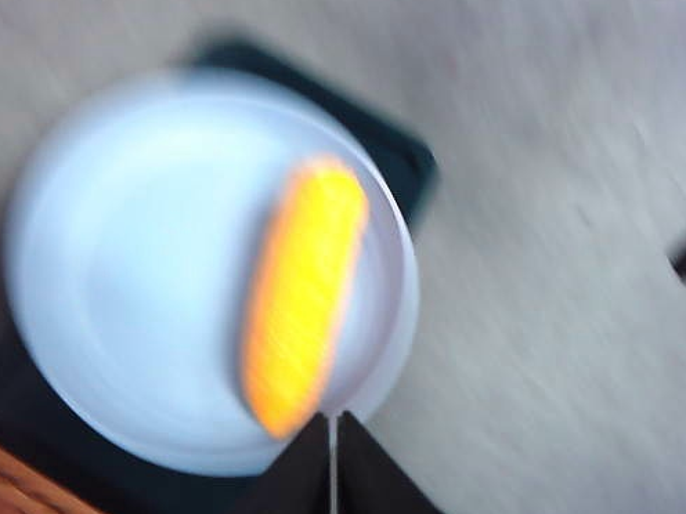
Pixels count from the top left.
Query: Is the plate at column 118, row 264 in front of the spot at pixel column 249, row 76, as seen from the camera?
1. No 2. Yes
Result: 2.
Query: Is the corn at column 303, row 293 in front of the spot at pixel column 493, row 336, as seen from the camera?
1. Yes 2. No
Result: 1.
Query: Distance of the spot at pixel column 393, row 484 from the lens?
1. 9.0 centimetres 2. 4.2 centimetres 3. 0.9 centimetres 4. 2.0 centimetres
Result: 1.
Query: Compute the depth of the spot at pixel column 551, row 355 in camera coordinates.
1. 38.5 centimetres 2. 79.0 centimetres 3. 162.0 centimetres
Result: 1.
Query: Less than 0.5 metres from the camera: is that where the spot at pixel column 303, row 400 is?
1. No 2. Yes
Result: 2.
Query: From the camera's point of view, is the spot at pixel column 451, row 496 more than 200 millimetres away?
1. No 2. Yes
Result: 2.
